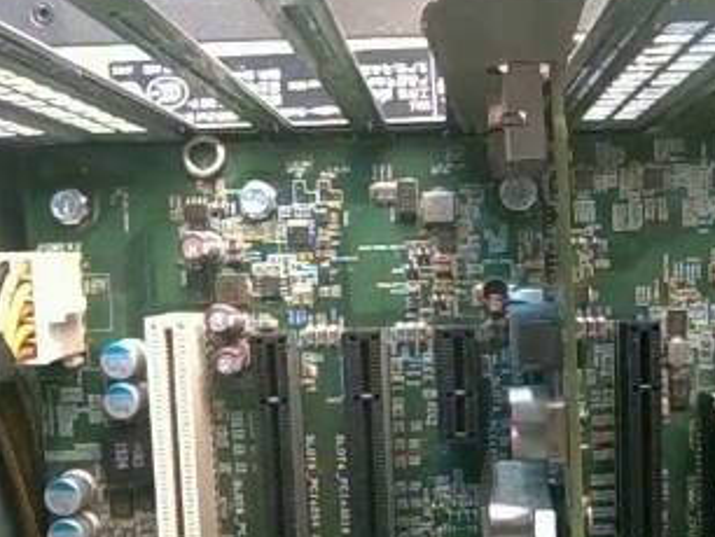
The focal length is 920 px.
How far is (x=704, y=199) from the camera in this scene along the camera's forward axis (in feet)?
0.665

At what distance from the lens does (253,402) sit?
0.212 metres

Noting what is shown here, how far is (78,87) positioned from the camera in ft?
0.523

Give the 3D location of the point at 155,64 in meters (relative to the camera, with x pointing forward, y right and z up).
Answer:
(0.215, -0.043, 0.044)

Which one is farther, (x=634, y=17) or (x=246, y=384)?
(x=246, y=384)

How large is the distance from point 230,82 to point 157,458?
0.284ft

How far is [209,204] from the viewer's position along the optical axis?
215 mm

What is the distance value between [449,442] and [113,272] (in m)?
0.085

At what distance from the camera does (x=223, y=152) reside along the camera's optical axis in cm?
21.4

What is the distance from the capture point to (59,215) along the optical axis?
219 mm

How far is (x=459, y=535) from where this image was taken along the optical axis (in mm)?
209

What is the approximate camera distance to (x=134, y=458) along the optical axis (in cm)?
21.5

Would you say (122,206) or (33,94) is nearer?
(33,94)

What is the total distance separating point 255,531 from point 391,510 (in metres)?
0.032

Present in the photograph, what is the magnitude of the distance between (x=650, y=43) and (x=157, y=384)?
0.128 m

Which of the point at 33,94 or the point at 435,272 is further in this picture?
the point at 435,272

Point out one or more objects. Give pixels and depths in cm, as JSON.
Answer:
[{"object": "green motherboard", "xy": [339, 243], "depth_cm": 21.2}]

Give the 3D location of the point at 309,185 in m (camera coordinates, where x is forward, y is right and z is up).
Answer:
(0.213, -0.010, 0.018)
